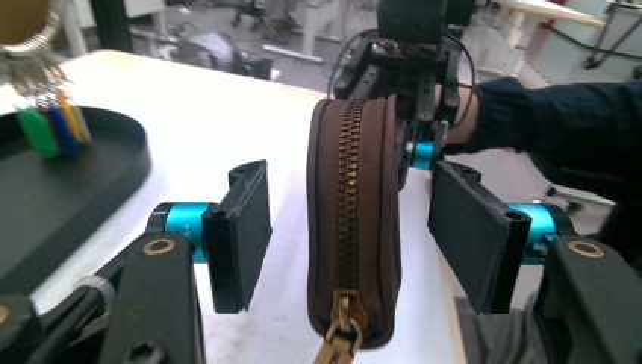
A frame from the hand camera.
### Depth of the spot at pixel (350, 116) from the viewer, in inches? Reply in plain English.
Somewhere near 3.6 inches.

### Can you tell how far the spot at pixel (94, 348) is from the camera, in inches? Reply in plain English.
I'd say 2.5 inches.

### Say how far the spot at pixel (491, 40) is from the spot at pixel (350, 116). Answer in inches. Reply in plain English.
146.7 inches

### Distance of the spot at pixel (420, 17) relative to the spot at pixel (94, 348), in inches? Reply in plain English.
~8.6 inches

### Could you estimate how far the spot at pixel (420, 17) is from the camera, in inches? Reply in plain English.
Around 8.0 inches.

